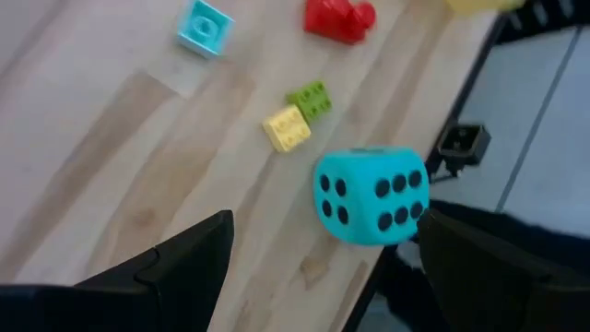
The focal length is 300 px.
If the photo is cropped starting at the upper edge, would the red block near (341, 21) be removed before the green block near (310, 98)?
A. no
B. yes
B. yes
Which of the green block near (310, 98) or the light blue block near (359, 174) would a wiper moving upward from the image's bottom border reach sooner?
A. the green block
B. the light blue block
B. the light blue block
